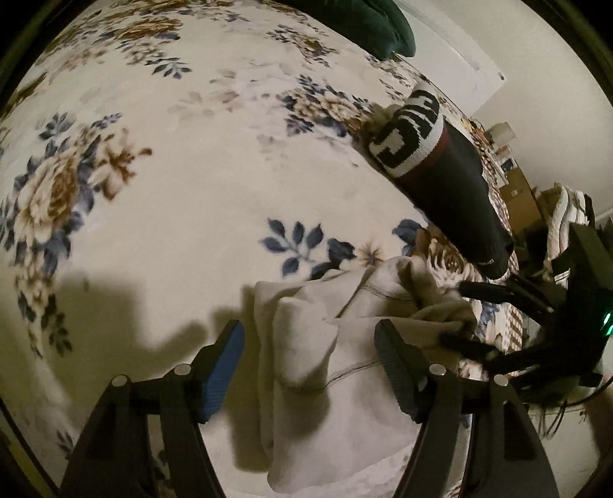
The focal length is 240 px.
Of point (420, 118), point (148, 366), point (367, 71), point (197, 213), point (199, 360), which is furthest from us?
point (367, 71)

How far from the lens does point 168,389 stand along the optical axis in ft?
0.204

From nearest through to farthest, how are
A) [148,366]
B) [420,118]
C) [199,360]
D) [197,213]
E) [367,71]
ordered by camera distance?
[199,360], [148,366], [197,213], [420,118], [367,71]

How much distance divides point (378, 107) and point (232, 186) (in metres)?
0.387

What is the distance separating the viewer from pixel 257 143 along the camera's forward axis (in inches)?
8.96

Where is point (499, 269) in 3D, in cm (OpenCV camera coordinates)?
(33.8, 1.3, 31.9)

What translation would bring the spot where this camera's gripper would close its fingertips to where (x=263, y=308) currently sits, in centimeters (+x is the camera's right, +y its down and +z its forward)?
(-3.0, -0.3, 2.7)

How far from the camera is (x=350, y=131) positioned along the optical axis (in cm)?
30.6

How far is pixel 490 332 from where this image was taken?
13.18 inches

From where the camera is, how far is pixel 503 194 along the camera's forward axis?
1.375 m

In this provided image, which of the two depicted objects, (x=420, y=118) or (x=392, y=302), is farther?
(x=420, y=118)

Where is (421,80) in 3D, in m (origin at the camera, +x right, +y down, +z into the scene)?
(0.563, -0.905, 0.821)

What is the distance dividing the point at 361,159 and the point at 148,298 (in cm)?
29.1

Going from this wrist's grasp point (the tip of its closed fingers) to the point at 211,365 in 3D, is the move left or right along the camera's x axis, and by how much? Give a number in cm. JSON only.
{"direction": "left", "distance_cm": 3.6}

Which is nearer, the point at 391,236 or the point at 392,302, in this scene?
the point at 392,302

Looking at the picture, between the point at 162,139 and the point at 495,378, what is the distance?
0.303 metres

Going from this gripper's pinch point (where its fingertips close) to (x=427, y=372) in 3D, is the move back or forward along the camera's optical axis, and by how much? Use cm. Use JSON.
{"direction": "back", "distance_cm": 5.8}

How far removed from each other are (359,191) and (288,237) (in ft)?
0.378

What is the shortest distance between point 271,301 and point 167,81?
312 millimetres

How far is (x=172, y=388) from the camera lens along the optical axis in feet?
0.208

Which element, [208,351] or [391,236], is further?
[391,236]

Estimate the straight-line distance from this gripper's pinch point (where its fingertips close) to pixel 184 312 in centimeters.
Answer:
9.5

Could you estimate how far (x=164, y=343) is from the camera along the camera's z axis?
5.62 inches

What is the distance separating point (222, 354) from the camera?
0.087 meters

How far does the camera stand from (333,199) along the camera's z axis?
248 millimetres

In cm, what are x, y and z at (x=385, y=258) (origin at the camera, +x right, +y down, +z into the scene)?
(8.5, -0.4, 25.3)

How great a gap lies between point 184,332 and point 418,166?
31.8cm
